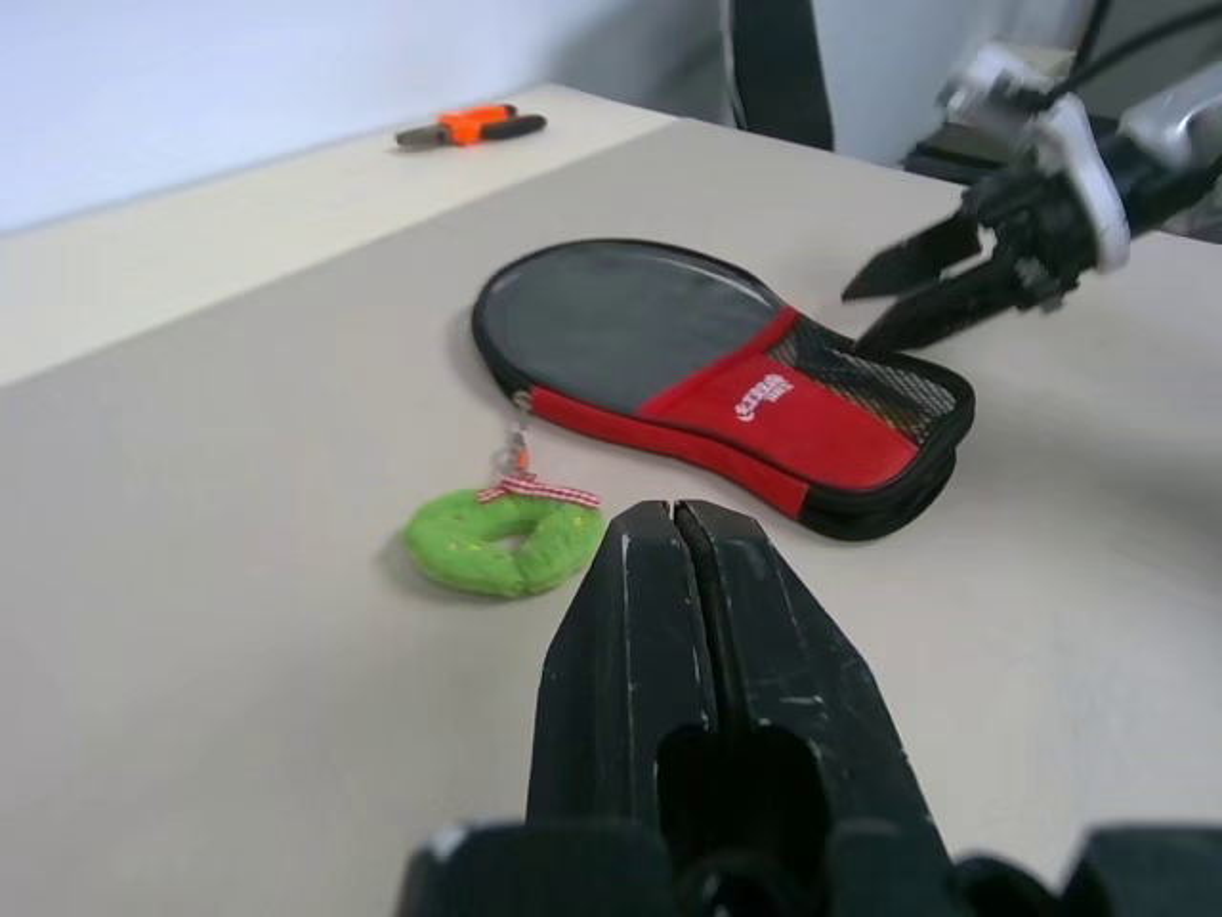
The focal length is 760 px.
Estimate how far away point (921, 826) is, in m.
0.062
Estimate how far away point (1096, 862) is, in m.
0.054
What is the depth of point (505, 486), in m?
0.305
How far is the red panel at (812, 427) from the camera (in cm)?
34.4
